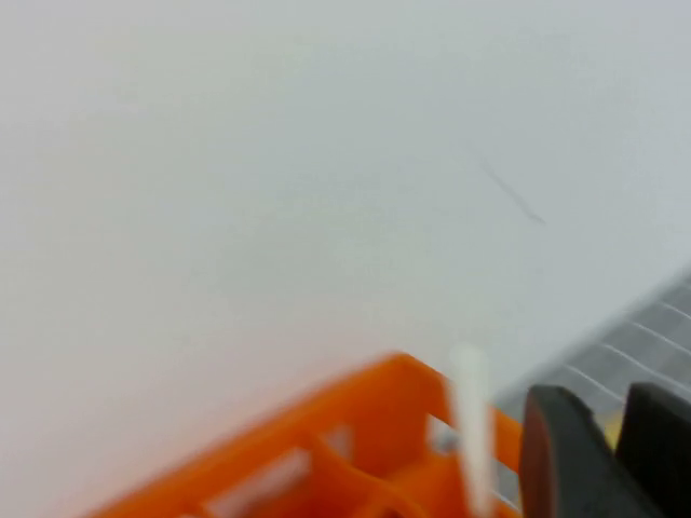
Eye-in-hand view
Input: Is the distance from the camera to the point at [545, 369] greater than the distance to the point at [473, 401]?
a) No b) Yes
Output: b
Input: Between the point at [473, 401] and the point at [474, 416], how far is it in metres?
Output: 0.008 meters
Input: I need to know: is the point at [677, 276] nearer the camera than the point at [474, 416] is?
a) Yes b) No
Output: b
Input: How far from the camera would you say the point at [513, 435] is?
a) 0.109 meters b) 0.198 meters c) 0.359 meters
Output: c
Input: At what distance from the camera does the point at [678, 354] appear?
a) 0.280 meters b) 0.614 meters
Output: b
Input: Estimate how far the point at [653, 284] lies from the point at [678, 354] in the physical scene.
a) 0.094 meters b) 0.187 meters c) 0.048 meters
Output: a
